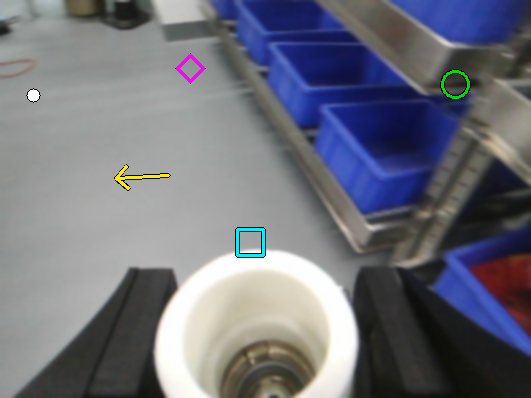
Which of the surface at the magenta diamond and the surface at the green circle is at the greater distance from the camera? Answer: The surface at the magenta diamond
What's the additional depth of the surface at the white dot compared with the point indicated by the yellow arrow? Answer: 0.38 m
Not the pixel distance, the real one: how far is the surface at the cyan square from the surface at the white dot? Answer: 1.43 m
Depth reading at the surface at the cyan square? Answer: 1.52 m
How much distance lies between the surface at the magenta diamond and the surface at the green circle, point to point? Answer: 1.80 m
